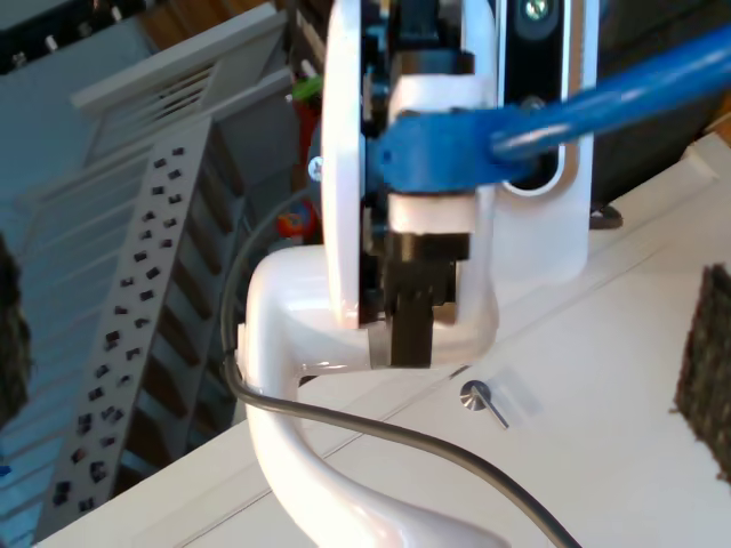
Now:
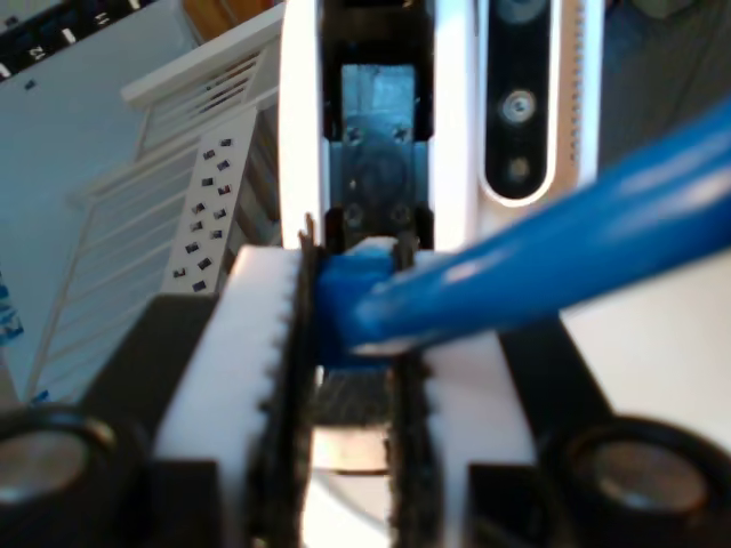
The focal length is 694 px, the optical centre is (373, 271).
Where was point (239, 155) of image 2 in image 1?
[191, 165]
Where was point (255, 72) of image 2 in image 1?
[210, 83]
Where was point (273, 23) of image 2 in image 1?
[231, 35]
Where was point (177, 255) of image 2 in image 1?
[125, 264]
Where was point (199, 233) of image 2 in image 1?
[148, 242]
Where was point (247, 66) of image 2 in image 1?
[201, 77]
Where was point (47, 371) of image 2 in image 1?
out of view
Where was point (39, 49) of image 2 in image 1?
[21, 54]
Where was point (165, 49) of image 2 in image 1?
[118, 56]
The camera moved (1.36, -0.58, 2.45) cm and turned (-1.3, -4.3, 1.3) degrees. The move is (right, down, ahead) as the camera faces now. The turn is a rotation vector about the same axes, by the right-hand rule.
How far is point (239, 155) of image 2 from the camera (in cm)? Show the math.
Match in image 1: (191, 165)
Lens distortion: small
With the camera's turn undone = (191, 165) rotated by (1.3, 4.3, -1.3) degrees = (243, 154)
Shift in x = 243 - 239 = 4 px, too small to triangulate
Depth by eye ≈ 273.1 cm
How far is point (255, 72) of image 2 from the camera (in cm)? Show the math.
Match in image 1: (210, 83)
Lens distortion: small
With the camera's turn undone = (210, 83) rotated by (1.3, 4.3, -1.3) degrees = (259, 72)
Shift in x = 259 - 255 = 4 px, too small to triangulate
Depth by eye ≈ 282.0 cm
